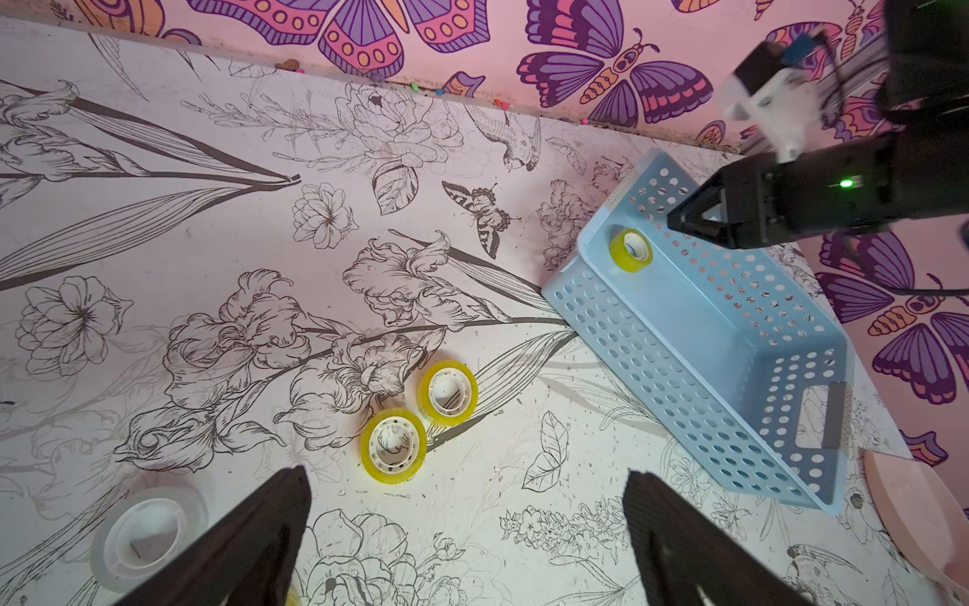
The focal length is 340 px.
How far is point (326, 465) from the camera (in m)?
0.240
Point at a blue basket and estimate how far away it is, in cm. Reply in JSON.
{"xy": [708, 331], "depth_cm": 42.0}
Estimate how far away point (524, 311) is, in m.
0.341
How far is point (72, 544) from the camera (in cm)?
18.6
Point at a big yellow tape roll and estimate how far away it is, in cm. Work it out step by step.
Pixel: (395, 436)
Edges: (361, 446), (426, 446)
Apparent span = 426 - 361 = 65 px
Actual span: about 4.6 cm
Depth = focal length * actual span / apparent span = 340 * 4.6 / 65 = 24.1 cm
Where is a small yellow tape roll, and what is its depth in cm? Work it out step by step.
Pixel: (631, 249)
Edges: (618, 233), (643, 267)
Apparent span = sqrt((643 - 618)^2 + (267 - 233)^2) = 42 px
Actual span: about 4.7 cm
Depth = focal length * actual span / apparent span = 340 * 4.7 / 42 = 38.0 cm
